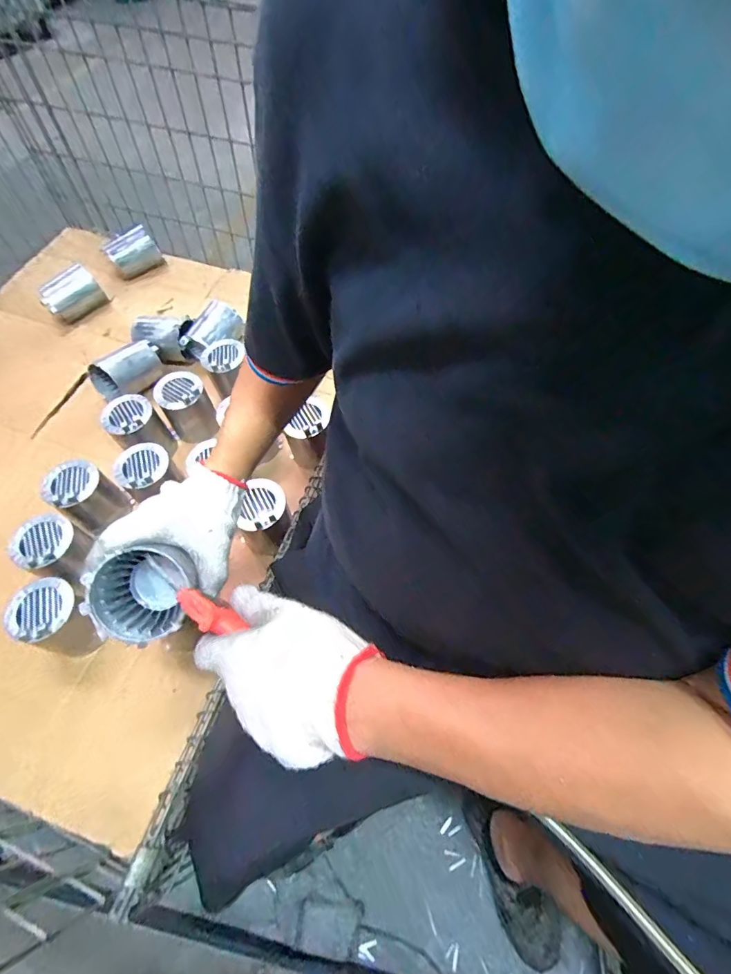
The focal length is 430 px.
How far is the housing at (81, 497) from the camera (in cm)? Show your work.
Opposite edges: (52, 469), (112, 523)
True size ≈ 13.6 cm
Apparent size = √((112 - 52)² + (523 - 469)²) = 81 px
Distance from the camera = focal length × true size / apparent size = 430 × 13.6 / 81 = 72.2 cm
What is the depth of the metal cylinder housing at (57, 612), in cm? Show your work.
Opposite edges: (3, 625), (93, 626)
True size ≈ 13.2 cm
Apparent size = √((93 - 3)² + (626 - 625)²) = 90 px
Distance from the camera = focal length × true size / apparent size = 430 × 13.2 / 90 = 63.1 cm
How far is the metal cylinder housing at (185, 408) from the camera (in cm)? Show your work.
Opposite edges: (170, 372), (202, 441)
True size ≈ 14.8 cm
Apparent size = √((202 - 170)² + (441 - 372)²) = 76 px
Distance from the camera = focal length × true size / apparent size = 430 × 14.8 / 76 = 83.7 cm
